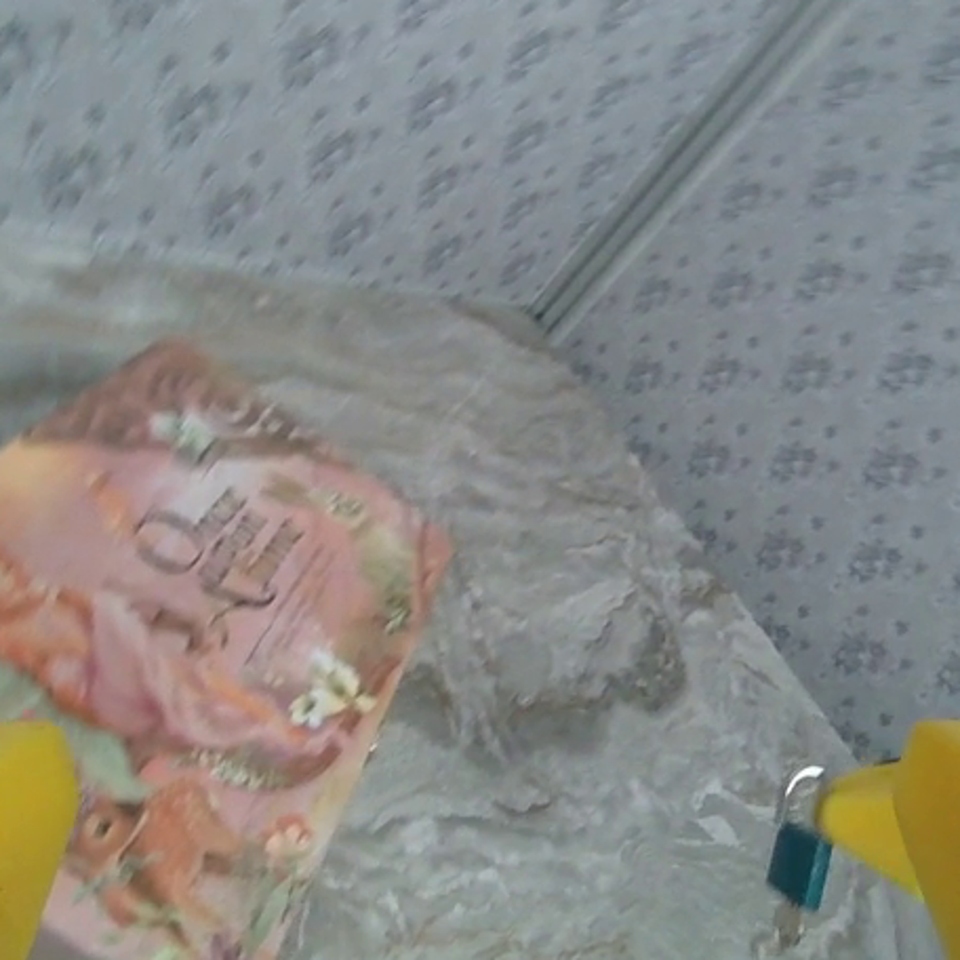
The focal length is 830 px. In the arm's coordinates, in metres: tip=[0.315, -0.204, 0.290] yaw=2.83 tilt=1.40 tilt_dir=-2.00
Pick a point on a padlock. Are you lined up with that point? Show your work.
Padlock: pixel (801, 862)
Spot straight below the gripper: below the image
Error right in the image ~ 0.213 m
Error up in the image ~ 0.095 m
Image right, in the arm's axes = (cos(yaw), sin(yaw)) = (cos(2.83), sin(2.83)) = (-0.952, 0.307)
Image up, in the arm's axes = (-sin(yaw), cos(yaw)) = (-0.307, -0.952)
Move = error right * image right + error up * image up = 0.213 * (-0.952, 0.307) + 0.095 * (-0.307, -0.952) = (-0.232, -0.025) m
Goal = tip + move = (0.315, -0.204) + (-0.232, -0.025) = (0.083, -0.229) m
Length of the move = sqrt((-0.232)**2 + (-0.025)**2) = 0.233 m
Lined up (within 0.02 m)? 0.233 >= 0.02, so no
